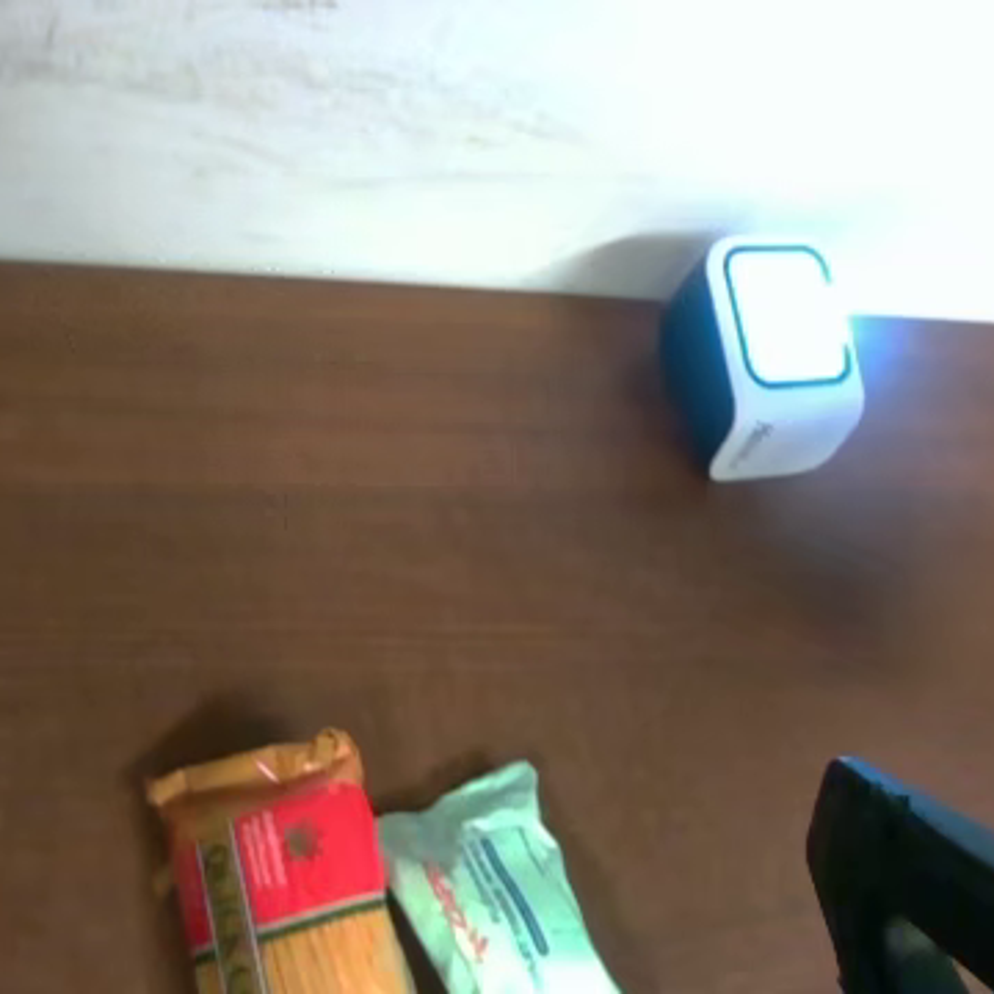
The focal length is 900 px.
fingertip advance needed to reach the green packet ... 19 cm
the green packet left-right relation to gripper ... Right
